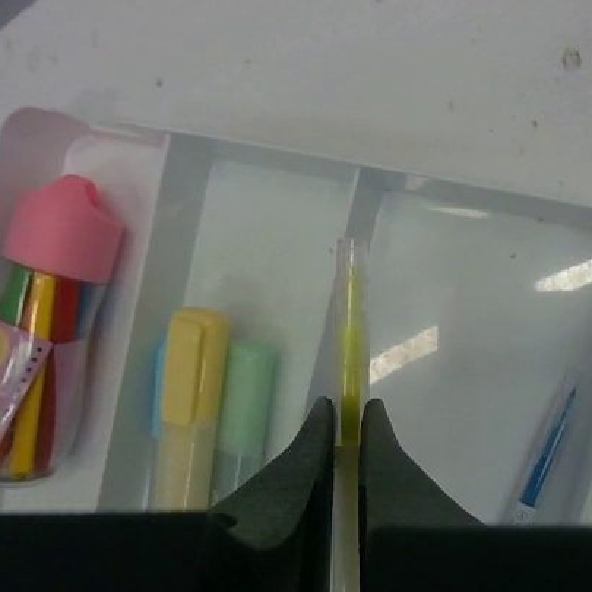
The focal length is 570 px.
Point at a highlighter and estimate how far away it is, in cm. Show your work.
Pixel: (199, 331)
Opposite edges: (160, 407), (218, 413)
Size in the image = √((218 - 160)² + (413 - 407)²) = 58 px
True size ≈ 2.2 cm
Depth = focal length · true size / size in the image = 570 · 2.2 / 58 = 21.6 cm
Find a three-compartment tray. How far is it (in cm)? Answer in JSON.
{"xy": [505, 290], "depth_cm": 21.8}
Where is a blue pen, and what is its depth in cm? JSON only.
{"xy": [524, 506], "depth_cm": 21.6}
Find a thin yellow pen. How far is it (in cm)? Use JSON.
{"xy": [37, 322], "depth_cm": 23.3}
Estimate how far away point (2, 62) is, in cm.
28.3
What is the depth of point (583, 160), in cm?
21.0
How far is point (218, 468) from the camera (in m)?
0.235
